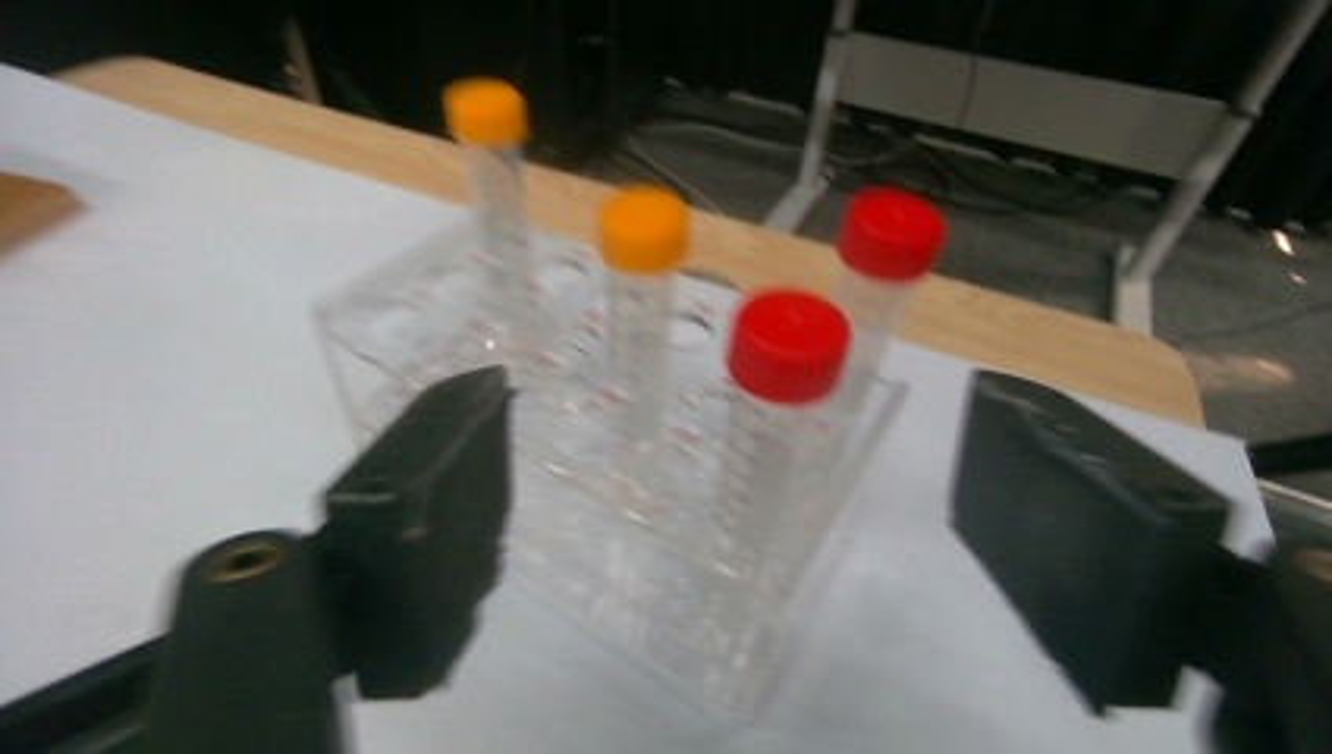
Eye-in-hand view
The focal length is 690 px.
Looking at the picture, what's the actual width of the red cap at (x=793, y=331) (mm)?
19
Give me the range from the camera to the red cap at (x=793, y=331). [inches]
4.5
